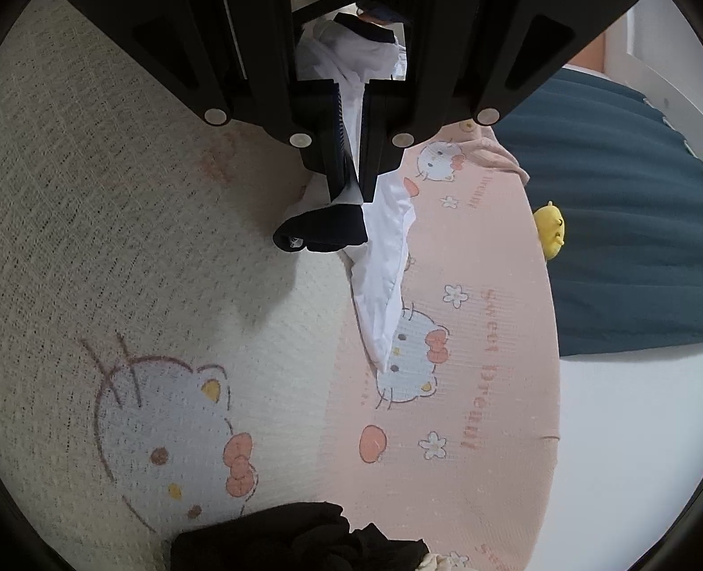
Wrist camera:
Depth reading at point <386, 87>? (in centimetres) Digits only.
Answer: 6.1
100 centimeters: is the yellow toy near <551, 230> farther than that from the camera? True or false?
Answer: false
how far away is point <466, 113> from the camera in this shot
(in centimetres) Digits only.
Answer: 6.3
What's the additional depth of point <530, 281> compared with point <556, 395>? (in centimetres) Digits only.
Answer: 14.0
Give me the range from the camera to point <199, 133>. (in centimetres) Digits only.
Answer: 9.8
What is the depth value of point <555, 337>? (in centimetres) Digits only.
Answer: 48.2
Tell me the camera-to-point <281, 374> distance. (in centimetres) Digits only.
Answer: 18.5
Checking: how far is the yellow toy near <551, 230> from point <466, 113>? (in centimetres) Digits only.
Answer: 77.9
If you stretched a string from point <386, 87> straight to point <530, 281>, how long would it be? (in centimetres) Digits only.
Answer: 65.6
